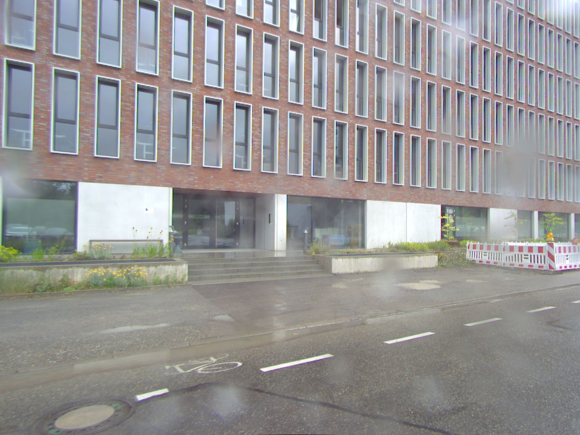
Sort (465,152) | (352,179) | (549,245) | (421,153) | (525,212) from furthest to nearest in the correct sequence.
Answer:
(525,212), (465,152), (421,153), (352,179), (549,245)

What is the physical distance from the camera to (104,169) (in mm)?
13679

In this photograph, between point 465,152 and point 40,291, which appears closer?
point 40,291

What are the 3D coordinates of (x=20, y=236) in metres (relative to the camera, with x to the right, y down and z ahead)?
(-9.41, 0.65, 12.64)

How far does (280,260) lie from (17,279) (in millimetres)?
7554

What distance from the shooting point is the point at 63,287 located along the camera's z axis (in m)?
8.82

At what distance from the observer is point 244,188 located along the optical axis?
641 inches

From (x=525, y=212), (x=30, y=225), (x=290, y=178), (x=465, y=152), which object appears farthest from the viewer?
(x=525, y=212)

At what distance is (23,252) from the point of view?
10629 mm

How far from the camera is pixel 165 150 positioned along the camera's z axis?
14.7 meters

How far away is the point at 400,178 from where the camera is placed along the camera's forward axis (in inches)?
813

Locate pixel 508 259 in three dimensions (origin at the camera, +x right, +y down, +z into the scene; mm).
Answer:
(9598, 1770, 15453)

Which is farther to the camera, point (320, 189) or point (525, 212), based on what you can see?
point (525, 212)

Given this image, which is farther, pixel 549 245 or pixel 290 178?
pixel 290 178

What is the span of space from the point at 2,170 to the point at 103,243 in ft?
12.7

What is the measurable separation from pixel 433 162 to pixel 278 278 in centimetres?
1522

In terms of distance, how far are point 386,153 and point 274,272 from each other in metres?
11.4

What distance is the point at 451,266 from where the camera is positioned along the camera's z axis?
14.0 metres

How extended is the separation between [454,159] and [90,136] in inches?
801

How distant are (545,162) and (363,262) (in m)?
23.7

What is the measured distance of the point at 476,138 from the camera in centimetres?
2410

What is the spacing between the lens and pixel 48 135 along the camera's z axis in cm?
1296

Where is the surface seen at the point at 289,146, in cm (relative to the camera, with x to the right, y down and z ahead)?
(-3, -334, 1766)
